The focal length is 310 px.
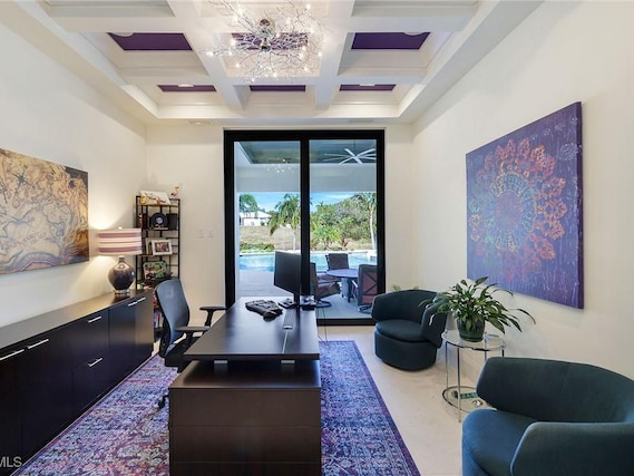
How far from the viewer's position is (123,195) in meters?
3.66

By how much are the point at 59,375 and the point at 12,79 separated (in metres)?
2.23

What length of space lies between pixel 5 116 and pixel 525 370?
3.85 m

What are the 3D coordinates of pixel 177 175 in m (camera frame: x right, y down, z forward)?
(-2.06, -0.92, 4.38)

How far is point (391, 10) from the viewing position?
92.1 inches

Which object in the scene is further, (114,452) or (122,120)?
(122,120)

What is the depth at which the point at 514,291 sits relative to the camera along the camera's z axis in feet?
8.00

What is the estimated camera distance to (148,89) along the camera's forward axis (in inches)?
146

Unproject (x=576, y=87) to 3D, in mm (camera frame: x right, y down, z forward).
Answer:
(1553, -905, 1918)

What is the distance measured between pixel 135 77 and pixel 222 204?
184cm

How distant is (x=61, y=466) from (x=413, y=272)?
420 cm

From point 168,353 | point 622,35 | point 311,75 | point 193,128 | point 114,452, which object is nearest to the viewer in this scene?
point 622,35

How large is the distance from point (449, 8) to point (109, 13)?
8.38 ft

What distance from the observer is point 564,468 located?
1.24m

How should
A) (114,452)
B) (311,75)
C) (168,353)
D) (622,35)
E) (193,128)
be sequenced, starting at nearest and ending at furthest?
(622,35), (114,452), (168,353), (311,75), (193,128)

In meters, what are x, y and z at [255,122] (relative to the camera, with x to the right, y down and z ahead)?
(-0.87, -1.63, 4.25)

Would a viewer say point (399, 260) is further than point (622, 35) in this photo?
Yes

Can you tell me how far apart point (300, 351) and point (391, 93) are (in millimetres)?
3673

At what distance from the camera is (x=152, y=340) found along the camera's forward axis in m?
3.43

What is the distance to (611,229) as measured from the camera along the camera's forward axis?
1718mm

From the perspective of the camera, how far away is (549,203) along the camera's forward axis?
207 centimetres

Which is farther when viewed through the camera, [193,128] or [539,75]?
[193,128]

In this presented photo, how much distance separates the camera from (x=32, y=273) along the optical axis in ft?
7.65
